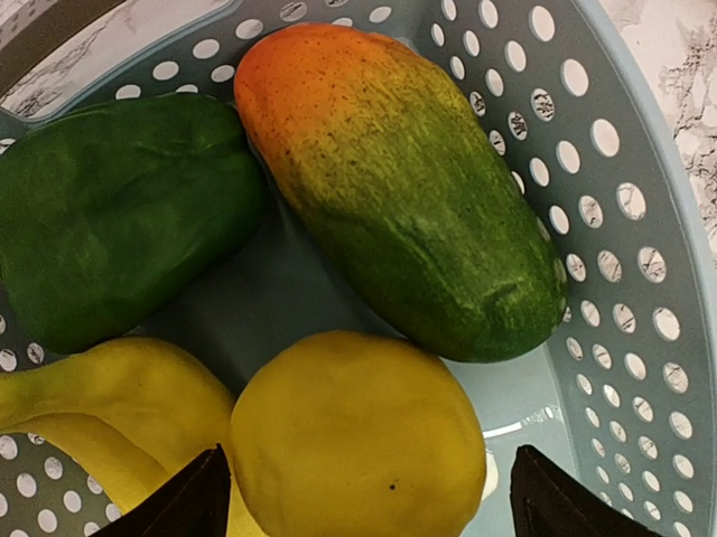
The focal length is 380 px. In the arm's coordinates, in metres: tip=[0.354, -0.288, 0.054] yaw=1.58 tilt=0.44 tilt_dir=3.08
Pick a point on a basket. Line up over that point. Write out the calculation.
Basket: pixel (613, 397)
Where the gripper would land: (369, 472)
Offset right in the image ≈ 0.078 m
Offset up in the image ≈ 0.013 m
Image right, in the arm's axes = (cos(yaw), sin(yaw)) = (cos(1.58), sin(1.58)) = (-0.009, 1.000)
Image up, in the arm's axes = (-sin(yaw), cos(yaw)) = (-1.000, -0.009)
Move = offset right × image right + offset up × image up = 0.078 × (-0.009, 1.000) + 0.013 × (-1.000, -0.009) = (-0.014, 0.078) m
New position = tip + move = (0.354, -0.288) + (-0.014, 0.078) = (0.340, -0.210) m
Distance to move = √((-0.014)² + 0.078²) = 0.079 m
Lined up to begin with (within 0.02 m)? 0.079 ≥ 0.02, so no
